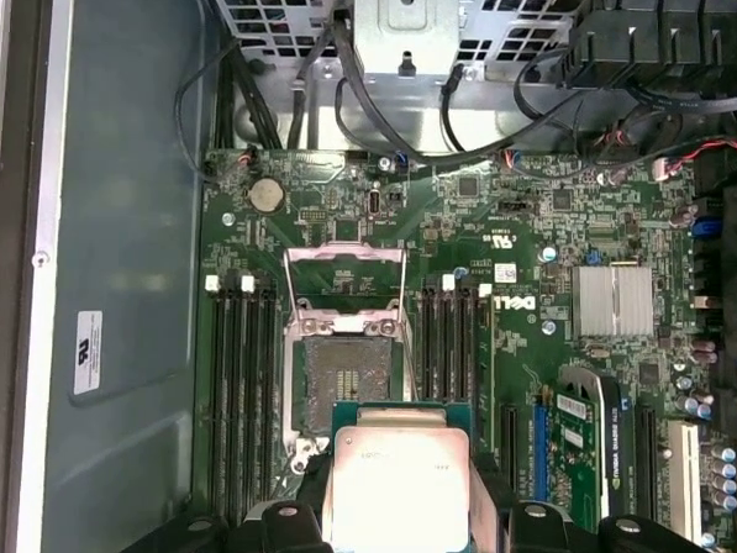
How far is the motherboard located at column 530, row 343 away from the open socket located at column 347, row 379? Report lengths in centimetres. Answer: They're about 11.1 cm apart.
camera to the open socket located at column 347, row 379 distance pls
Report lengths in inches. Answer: The depth is 11.4 in.
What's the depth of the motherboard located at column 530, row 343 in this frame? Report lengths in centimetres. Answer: It's roughly 29.4 cm from the lens.
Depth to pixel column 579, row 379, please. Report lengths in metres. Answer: It's about 0.246 m away.
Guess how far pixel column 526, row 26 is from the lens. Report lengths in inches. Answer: Maybe 10.8 in.
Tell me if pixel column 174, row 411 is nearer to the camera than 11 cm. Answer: no
